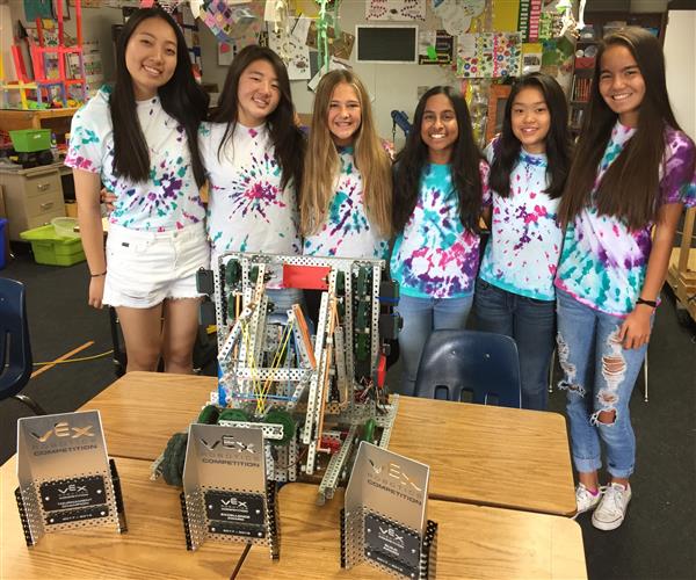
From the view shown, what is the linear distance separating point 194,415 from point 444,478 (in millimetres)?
677

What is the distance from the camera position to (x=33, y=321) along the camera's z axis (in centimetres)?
398

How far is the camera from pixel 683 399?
3.03m

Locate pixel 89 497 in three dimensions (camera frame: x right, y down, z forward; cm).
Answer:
(-51, 41, 120)

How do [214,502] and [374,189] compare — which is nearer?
[214,502]

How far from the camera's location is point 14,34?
203 inches

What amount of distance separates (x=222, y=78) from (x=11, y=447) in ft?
15.5

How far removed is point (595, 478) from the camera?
7.14ft

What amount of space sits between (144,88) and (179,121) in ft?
0.48

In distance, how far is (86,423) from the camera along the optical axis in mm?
1157

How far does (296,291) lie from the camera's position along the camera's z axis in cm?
206

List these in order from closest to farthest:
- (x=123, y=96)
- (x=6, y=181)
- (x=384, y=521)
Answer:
1. (x=384, y=521)
2. (x=123, y=96)
3. (x=6, y=181)

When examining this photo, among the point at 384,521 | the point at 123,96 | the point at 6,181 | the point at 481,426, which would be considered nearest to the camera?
the point at 384,521

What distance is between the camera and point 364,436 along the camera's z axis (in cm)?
143

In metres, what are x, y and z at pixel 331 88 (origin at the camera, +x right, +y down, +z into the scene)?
(-0.06, -0.67, 2.04)

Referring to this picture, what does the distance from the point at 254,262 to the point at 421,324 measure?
905 millimetres

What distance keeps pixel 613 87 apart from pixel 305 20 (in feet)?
14.3

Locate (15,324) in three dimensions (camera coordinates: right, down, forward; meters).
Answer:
(-1.25, 0.13, 2.31)

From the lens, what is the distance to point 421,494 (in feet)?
3.29

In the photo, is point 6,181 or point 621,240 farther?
point 6,181

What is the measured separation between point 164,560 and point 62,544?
21 centimetres

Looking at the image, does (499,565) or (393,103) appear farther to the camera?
(393,103)

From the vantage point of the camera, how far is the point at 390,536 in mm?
1071
